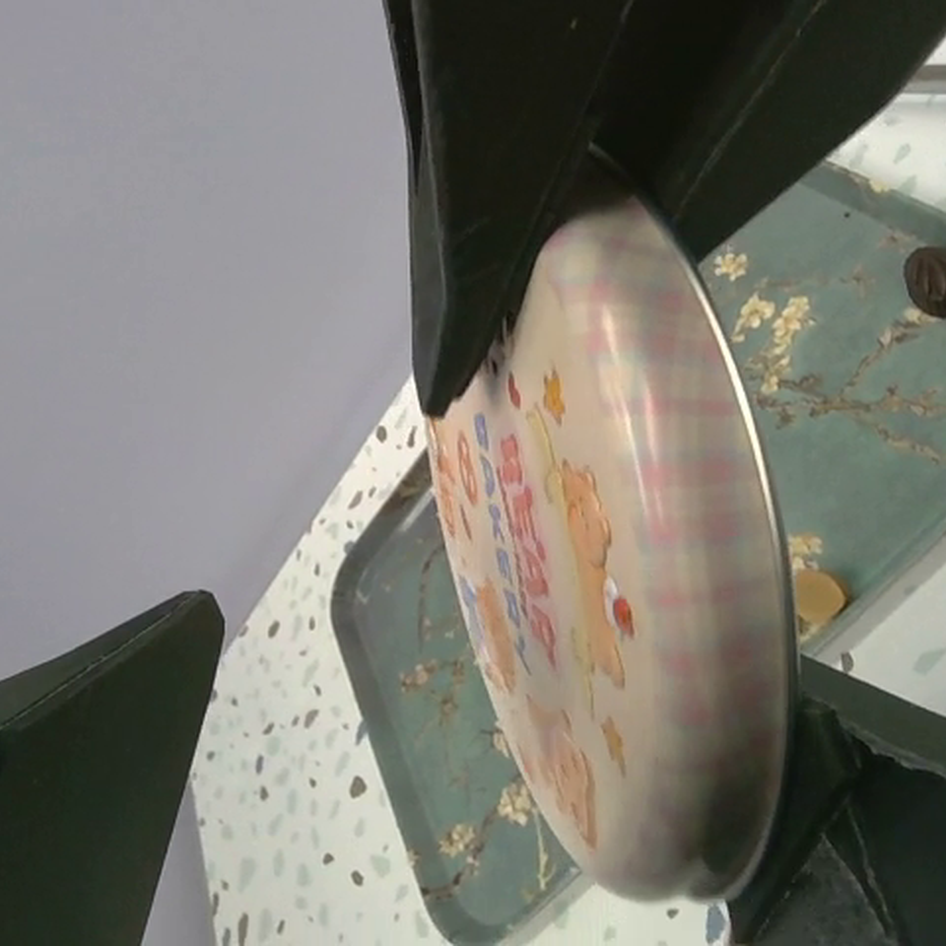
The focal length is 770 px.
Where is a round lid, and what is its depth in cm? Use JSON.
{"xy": [608, 511], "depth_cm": 9.2}
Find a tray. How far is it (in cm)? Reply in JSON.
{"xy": [895, 414], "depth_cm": 34.5}
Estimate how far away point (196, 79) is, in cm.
50.5
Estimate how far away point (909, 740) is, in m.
0.077
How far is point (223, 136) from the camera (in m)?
0.531
